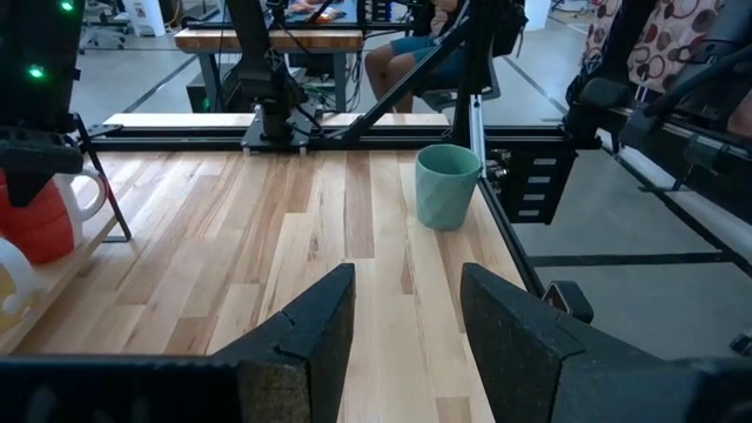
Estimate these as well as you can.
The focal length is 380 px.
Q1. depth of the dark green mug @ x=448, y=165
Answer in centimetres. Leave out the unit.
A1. 56.2

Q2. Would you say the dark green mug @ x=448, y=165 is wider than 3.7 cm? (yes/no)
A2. Yes.

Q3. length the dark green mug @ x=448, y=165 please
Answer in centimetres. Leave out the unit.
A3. 12.4

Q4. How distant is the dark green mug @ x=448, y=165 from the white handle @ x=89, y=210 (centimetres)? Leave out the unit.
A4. 46.1

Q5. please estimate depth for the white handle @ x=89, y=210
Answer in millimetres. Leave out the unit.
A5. 438

